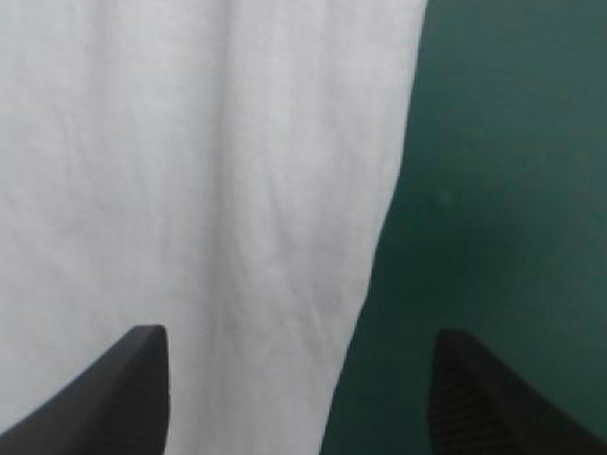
For the log: distance between point x=395, y=301 and point x=594, y=289?
A. 0.028 meters
B. 0.084 meters
C. 0.049 meters
Answer: C
Please determine how far apart point x=208, y=88 and point x=556, y=124 are.
A. 0.085 meters
B. 0.121 meters
Answer: A
Quick one: depth of point x=395, y=301?
A. 0.088 meters
B. 0.169 meters
Answer: B
how far between point x=177, y=103 and point x=26, y=86
A. 0.068 meters
B. 0.119 meters
C. 0.022 meters
D. 0.039 meters
Answer: D
Judge whether point x=594, y=289 lies more than 0.4 meters away from the camera.
A. Yes
B. No
Answer: B
distance from camera to point x=303, y=213?
A. 0.115 meters
B. 0.079 meters
C. 0.167 meters
Answer: C
What distance separates point x=556, y=124 from the camera?
A. 0.157 meters
B. 0.290 meters
Answer: A
